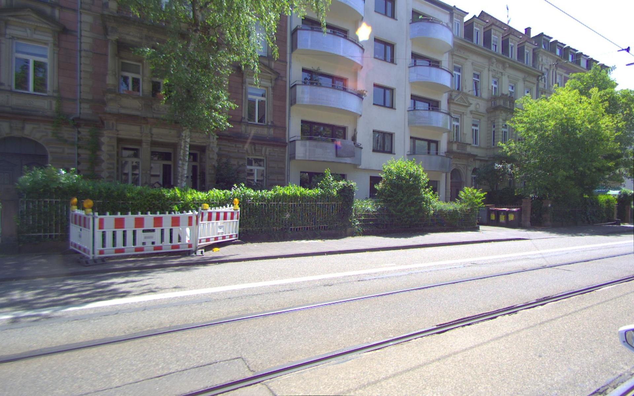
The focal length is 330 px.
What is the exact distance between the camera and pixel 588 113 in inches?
830

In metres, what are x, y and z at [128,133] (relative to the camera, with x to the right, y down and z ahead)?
(-7.44, -2.51, 12.68)

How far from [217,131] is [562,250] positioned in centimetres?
1443

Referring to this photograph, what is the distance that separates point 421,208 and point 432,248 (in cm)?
597

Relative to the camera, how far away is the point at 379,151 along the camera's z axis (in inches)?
833

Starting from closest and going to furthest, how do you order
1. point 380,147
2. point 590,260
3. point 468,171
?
point 590,260 → point 380,147 → point 468,171

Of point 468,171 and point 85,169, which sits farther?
point 468,171

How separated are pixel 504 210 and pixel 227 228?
17.1m

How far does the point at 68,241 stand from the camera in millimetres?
8155

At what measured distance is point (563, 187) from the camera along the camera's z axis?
21.9 m

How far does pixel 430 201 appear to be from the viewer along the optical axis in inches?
640

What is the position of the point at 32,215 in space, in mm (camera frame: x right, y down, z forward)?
(-7209, 373, 8172)

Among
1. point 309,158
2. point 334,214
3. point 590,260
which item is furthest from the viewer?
point 309,158

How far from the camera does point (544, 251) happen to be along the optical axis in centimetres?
950

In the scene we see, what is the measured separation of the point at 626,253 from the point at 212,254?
447 inches

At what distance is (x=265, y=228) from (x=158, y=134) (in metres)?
6.11

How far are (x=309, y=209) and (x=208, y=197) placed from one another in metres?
3.75

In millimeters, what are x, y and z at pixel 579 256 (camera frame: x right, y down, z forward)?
(6801, 1419, 8502)

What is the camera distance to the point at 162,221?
319 inches

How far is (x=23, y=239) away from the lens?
803 centimetres

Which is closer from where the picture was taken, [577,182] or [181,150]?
[181,150]

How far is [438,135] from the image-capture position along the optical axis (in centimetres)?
2427

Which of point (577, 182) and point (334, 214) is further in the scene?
point (577, 182)
